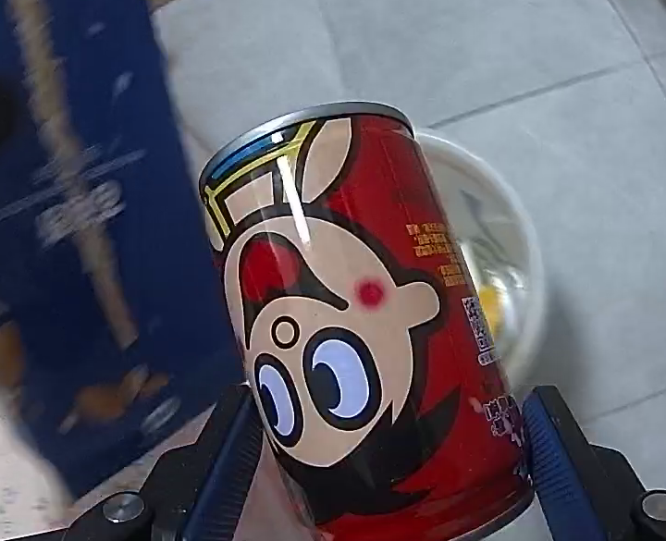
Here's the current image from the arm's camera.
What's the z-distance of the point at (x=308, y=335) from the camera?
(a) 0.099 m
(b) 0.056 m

a

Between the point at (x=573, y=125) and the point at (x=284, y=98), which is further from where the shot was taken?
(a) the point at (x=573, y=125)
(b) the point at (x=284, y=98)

b

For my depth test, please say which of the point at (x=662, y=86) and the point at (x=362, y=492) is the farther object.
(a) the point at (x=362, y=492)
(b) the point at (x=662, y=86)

b

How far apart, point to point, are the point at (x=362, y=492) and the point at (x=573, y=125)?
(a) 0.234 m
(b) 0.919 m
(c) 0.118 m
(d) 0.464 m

d

